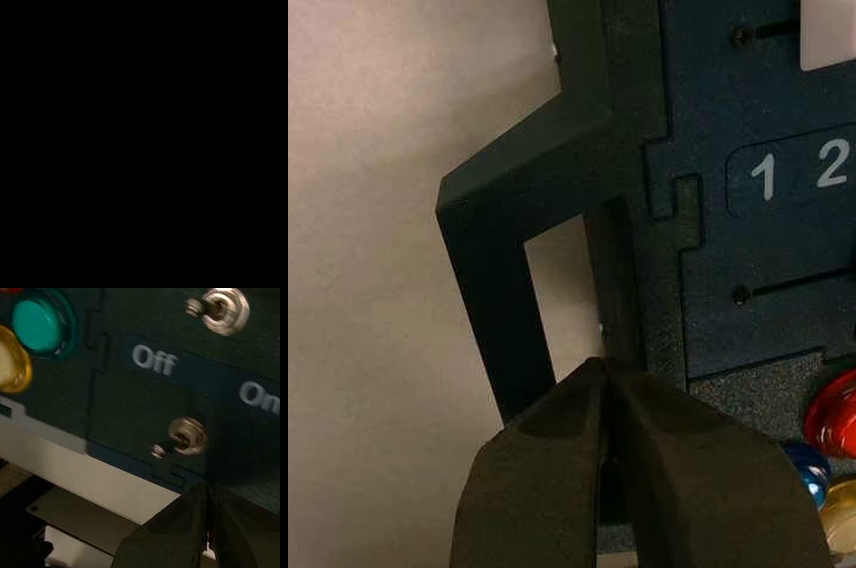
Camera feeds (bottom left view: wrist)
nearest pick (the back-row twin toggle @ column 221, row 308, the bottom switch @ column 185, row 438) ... back-row twin toggle
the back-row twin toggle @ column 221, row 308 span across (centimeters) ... 1.9
